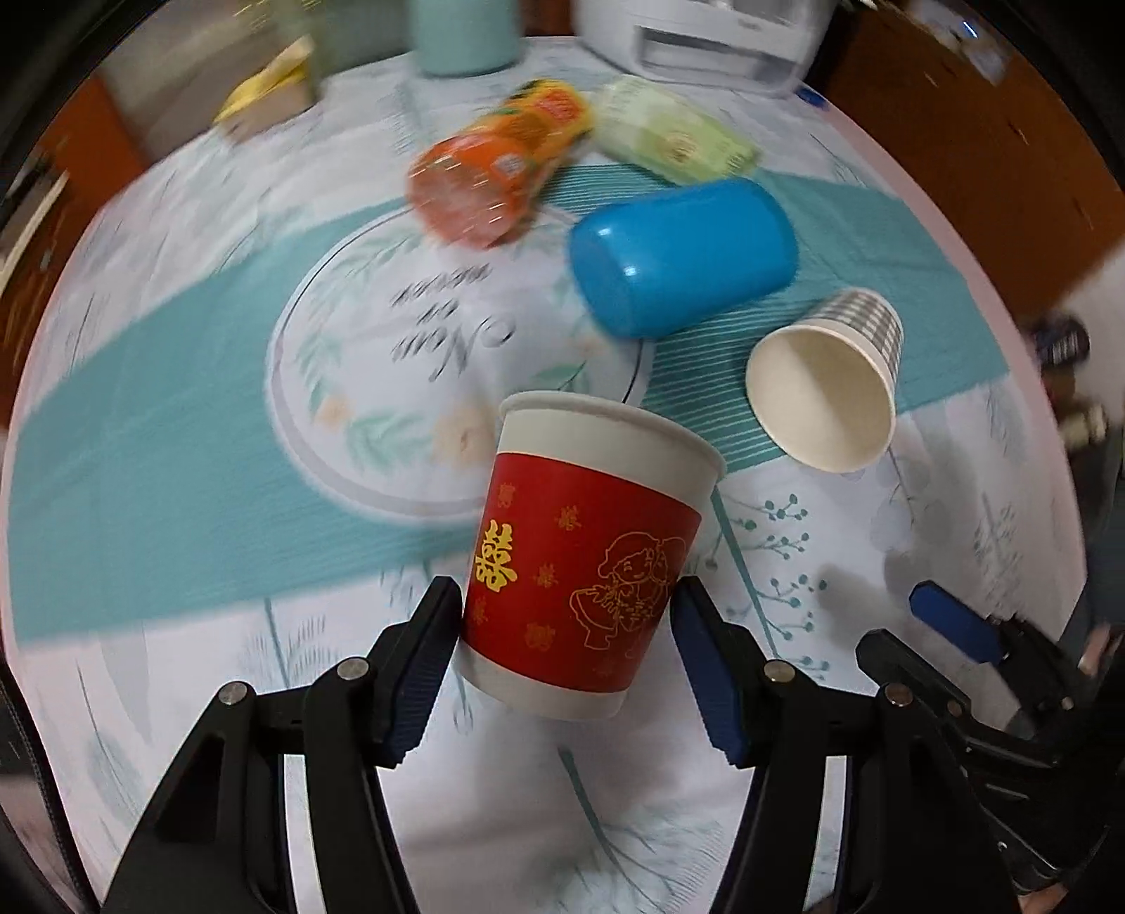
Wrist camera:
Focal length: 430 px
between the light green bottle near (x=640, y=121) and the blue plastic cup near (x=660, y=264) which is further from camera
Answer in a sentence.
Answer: Between the light green bottle near (x=640, y=121) and the blue plastic cup near (x=660, y=264), the one lying at greater depth is the light green bottle.
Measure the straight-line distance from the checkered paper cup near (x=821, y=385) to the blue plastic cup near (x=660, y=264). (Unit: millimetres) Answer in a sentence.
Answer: The 3D distance between the checkered paper cup near (x=821, y=385) and the blue plastic cup near (x=660, y=264) comes to 91 mm.
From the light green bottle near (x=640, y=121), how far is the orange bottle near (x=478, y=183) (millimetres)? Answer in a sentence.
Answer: Measured point to point, the light green bottle near (x=640, y=121) and the orange bottle near (x=478, y=183) are 123 mm apart.
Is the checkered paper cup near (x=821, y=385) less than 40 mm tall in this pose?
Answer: No.
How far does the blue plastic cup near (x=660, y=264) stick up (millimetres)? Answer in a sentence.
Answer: As it sits, the blue plastic cup near (x=660, y=264) is 60 mm tall.
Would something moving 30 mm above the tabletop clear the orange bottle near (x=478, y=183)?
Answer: No.
